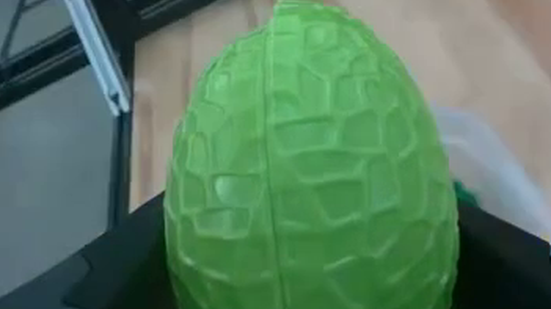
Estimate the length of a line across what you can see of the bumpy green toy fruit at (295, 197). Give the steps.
True size ≈ 4.6 cm
Edges: (164, 197), (456, 197)
Apparent size = 456 - 164 = 292 px
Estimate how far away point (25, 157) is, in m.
2.03
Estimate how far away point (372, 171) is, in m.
0.07
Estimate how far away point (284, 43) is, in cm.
7.8
